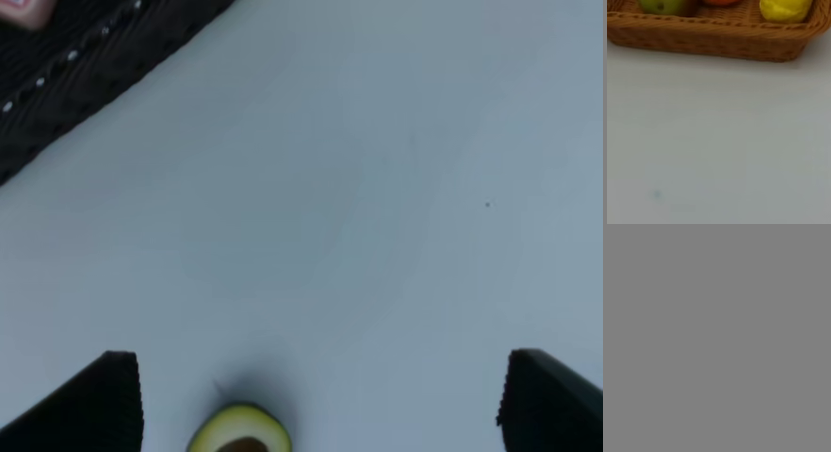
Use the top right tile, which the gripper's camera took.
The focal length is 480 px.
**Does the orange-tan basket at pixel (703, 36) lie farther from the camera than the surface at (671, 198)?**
yes

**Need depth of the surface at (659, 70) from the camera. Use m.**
approx. 0.558 m

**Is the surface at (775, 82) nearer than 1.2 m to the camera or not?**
yes

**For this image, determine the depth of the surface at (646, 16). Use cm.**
approx. 51.0 cm

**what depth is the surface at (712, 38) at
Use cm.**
approx. 52.3 cm

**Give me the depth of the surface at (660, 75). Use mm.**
approx. 551 mm

